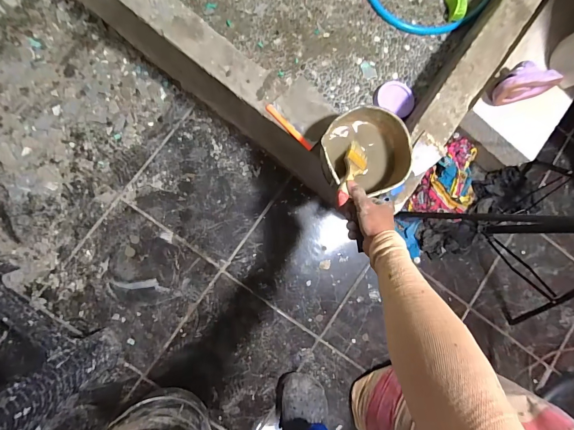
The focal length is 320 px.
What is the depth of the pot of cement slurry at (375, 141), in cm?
60.3
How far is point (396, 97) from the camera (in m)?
0.790
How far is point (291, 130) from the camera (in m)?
0.631
